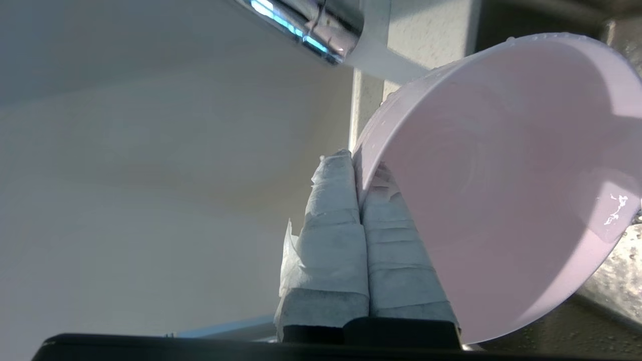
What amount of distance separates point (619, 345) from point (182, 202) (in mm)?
560

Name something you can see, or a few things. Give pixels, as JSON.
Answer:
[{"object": "cup", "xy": [495, 174]}]

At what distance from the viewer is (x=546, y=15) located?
367mm

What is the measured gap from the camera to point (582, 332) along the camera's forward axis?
38.5 cm

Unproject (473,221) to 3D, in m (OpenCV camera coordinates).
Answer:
(0.092, 0.024, 0.197)

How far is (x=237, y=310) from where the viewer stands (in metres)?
0.51

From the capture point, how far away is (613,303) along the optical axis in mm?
406

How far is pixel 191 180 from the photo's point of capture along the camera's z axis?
438 mm

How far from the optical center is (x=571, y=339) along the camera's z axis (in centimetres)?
38.0

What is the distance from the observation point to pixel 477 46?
353 millimetres

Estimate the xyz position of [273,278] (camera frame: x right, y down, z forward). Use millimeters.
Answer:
(-79, 155, 519)

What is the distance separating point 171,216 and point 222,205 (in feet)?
0.22

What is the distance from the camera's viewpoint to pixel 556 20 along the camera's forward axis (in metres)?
0.37
